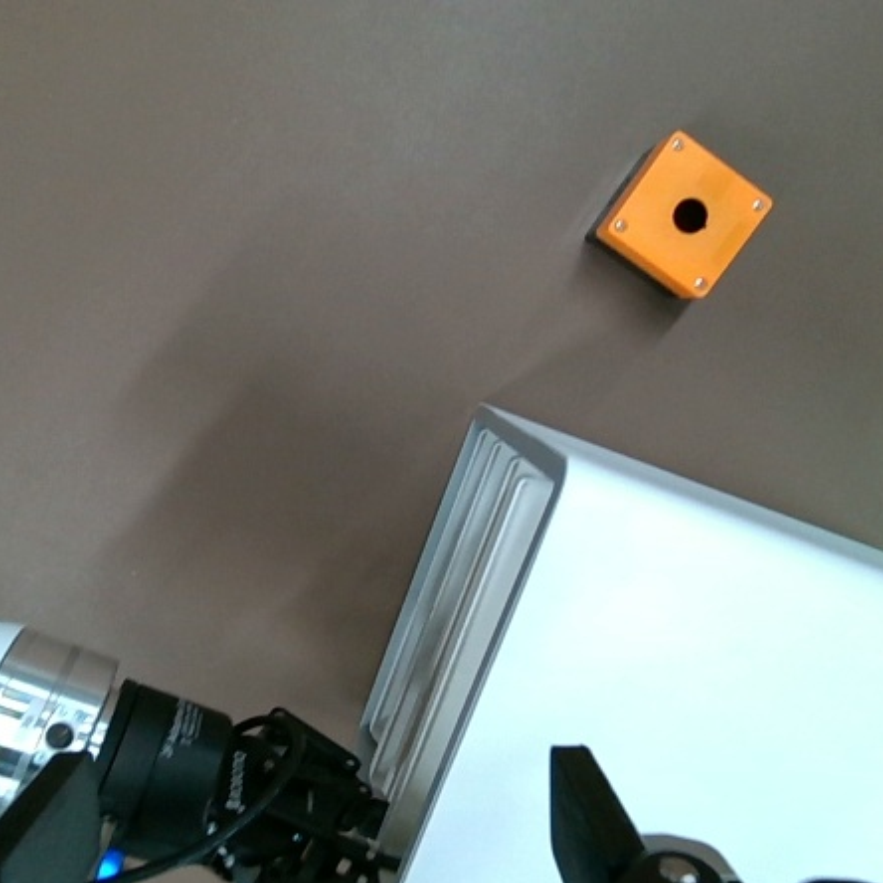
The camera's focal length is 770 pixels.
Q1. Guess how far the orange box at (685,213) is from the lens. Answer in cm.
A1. Approx. 48.4 centimetres

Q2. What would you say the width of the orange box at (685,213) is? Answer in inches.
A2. Approx. 3.2 inches

